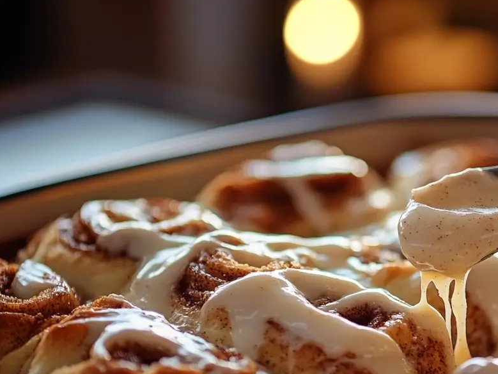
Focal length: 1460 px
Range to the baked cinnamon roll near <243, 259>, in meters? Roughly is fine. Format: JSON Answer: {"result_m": 0.41}
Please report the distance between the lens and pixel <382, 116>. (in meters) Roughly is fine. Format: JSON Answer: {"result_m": 0.54}
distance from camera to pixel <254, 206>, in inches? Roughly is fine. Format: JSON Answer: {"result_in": 19}
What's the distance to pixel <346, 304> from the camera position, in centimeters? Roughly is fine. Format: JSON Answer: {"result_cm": 38}
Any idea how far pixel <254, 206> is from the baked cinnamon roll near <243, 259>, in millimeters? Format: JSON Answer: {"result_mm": 66}
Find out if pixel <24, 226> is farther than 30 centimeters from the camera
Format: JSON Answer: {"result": true}
